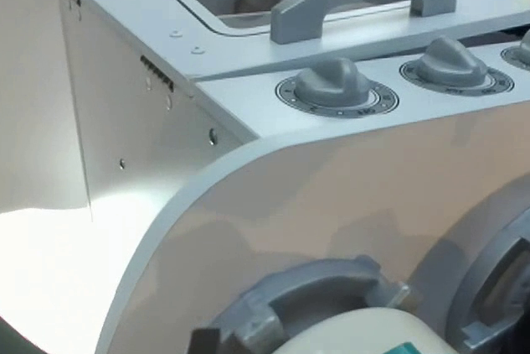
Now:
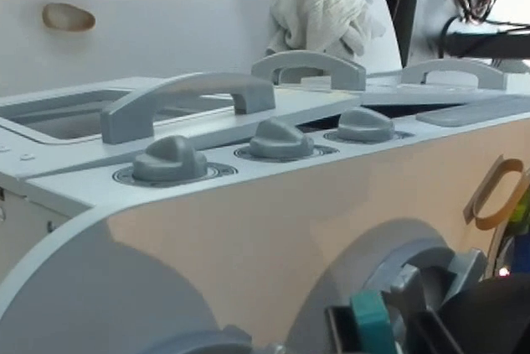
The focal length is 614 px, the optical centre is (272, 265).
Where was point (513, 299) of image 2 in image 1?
out of view
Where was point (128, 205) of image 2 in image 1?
[291, 143]
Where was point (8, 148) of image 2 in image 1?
[181, 33]
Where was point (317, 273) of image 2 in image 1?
[460, 213]
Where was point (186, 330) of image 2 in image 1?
[321, 256]
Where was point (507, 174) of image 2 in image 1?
out of view
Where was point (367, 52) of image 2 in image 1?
out of view
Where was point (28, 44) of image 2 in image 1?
out of view
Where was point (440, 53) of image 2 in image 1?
out of view
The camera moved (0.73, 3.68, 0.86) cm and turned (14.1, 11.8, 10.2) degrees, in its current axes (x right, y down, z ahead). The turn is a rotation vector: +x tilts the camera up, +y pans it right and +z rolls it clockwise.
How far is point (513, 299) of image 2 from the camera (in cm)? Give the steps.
Match in image 1: out of view, so can't triangulate
Depth by eye ≈ 30.3 cm
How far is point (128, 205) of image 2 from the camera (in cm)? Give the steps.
Match in image 1: (291, 143)
Lens distortion: small
Corrected for the turn = (291, 143) rotated by (-14.1, -11.8, -10.2) degrees = (156, 305)
Parallax in y = 305 − 205 = 100 px
Pixels from centre = 305 − 265 = 40 px
Depth = (focal length × move down − pixels from centre × move ahead) / parallax = (614 × 3.68 − 40 × 0.86) / 100 = (2259.52 − 34.4) / 100 = 2225.12 / 100 = 22.3 cm
